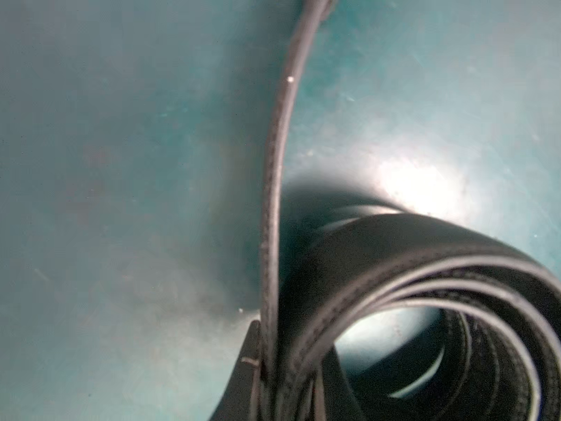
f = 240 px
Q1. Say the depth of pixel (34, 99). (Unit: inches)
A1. 3.5 in

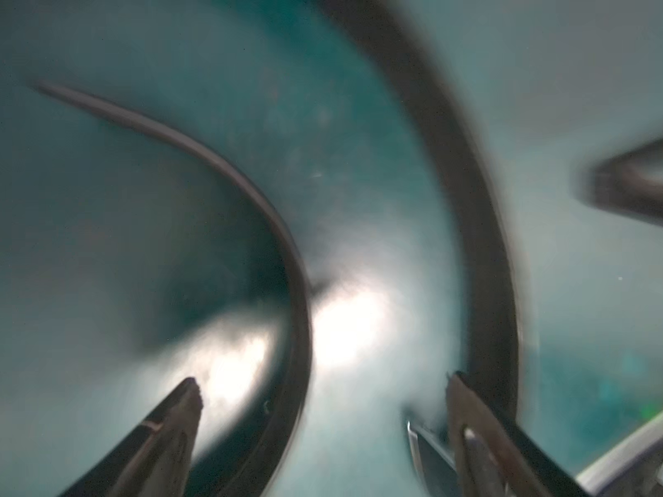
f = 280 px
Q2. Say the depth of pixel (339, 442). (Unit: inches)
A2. 5.9 in

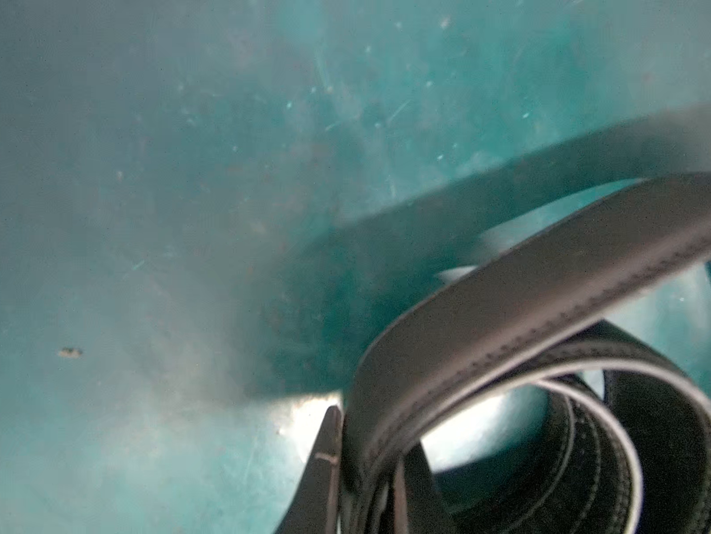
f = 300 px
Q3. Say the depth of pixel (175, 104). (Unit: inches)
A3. 3.3 in

